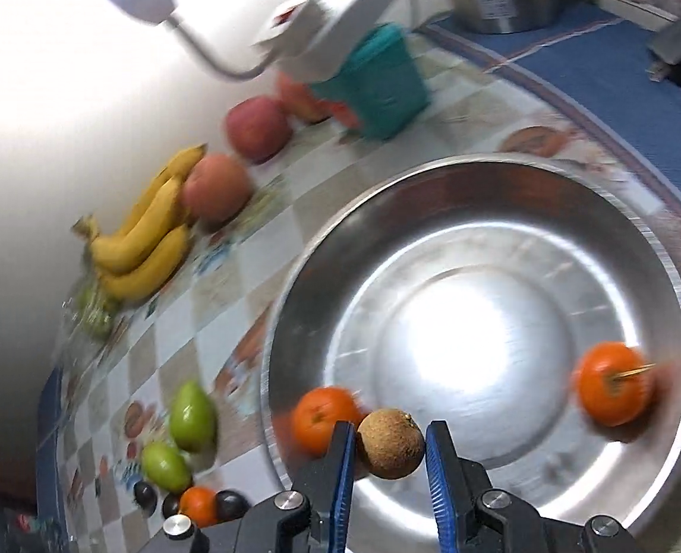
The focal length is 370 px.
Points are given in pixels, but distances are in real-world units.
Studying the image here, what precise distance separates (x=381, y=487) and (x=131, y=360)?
337 mm

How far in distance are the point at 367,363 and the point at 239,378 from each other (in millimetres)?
109

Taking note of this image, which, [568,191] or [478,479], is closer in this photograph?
[478,479]

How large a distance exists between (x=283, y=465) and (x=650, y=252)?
0.215 m

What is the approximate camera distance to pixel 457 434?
163 mm

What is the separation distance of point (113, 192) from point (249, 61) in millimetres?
256

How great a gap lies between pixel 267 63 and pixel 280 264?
15.6 centimetres

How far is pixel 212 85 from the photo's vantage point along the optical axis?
0.391 m

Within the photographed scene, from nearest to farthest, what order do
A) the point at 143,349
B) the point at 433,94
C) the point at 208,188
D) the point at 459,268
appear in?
the point at 459,268, the point at 433,94, the point at 208,188, the point at 143,349

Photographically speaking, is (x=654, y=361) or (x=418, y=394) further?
(x=418, y=394)

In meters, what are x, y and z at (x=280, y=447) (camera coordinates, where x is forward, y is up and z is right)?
(0.181, -0.091, -0.035)

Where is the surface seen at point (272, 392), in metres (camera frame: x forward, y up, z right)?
(0.201, -0.066, -0.041)

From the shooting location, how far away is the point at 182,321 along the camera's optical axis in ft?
1.095

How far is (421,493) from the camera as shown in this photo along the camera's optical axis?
0.513 ft

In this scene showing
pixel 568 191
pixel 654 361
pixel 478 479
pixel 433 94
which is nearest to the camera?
pixel 478 479

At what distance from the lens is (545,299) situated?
0.558ft

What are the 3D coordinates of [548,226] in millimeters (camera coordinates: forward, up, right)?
(181, 33, 115)

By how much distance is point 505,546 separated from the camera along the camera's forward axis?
0.051 meters

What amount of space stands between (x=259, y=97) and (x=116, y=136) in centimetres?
20.7

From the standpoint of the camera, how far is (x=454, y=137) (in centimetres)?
26.1

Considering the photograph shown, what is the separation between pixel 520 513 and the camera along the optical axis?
60 mm

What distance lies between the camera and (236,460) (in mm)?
230
